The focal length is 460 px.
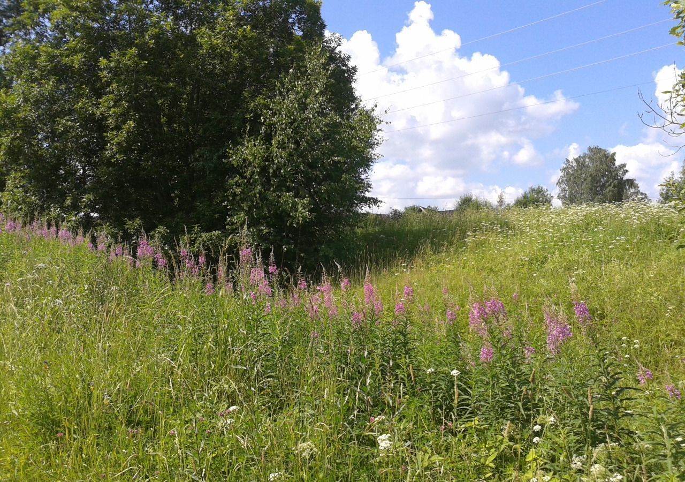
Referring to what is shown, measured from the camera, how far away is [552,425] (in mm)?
2865

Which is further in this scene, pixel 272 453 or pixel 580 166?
pixel 580 166

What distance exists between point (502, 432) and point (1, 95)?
1724 cm

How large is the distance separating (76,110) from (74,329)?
10.6 m

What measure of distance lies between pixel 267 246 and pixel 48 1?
11.0m

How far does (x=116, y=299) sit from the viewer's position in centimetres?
512

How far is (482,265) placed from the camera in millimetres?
10195

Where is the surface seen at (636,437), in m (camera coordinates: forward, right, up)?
(2.69, 1.71, -1.14)

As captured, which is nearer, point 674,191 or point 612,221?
point 674,191

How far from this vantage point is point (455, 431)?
2906 mm

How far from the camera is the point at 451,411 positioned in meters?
3.31

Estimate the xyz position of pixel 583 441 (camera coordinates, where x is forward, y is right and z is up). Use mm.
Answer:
(2695, 1400, -1164)

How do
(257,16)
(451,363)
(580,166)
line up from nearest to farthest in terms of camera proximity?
(451,363), (257,16), (580,166)

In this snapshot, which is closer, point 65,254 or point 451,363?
point 451,363

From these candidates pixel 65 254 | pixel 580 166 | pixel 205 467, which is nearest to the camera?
pixel 205 467

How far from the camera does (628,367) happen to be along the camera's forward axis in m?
3.48

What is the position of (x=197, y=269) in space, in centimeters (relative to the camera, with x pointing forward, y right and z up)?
(521, -162, -32)

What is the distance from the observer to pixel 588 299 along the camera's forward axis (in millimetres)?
7047

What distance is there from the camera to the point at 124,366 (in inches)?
147

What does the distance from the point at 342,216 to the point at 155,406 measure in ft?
33.2

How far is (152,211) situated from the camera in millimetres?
13758

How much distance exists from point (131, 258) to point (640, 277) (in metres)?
7.78

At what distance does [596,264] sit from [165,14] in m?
12.7
